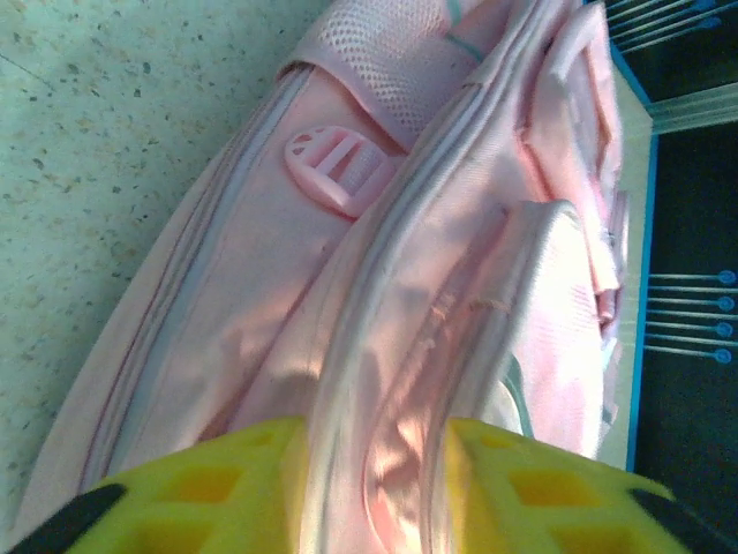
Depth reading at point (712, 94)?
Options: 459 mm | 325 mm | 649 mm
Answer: 649 mm
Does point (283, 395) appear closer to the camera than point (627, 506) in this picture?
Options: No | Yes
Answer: No
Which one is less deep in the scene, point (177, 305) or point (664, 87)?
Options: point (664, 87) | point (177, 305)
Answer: point (177, 305)
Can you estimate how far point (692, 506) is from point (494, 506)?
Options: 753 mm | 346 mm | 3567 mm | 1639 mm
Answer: 753 mm
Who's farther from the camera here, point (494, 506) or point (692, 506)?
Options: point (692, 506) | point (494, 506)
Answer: point (692, 506)
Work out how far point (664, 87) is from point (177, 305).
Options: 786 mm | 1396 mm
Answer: 786 mm
